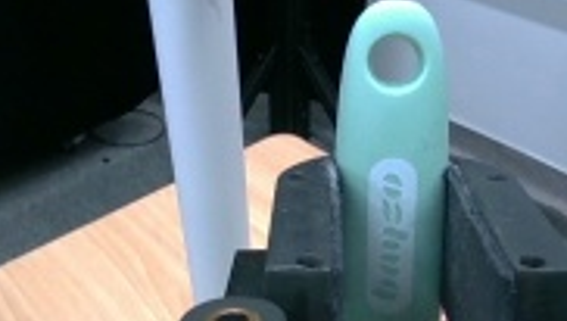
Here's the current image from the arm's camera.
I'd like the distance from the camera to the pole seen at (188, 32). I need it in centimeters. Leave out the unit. 15.3
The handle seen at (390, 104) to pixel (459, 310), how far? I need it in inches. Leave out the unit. 1.2
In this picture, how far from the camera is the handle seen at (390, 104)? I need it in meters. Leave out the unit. 0.096
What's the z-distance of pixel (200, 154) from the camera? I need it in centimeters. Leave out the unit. 17.0
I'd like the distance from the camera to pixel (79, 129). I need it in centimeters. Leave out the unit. 174.1
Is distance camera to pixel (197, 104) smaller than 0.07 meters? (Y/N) N
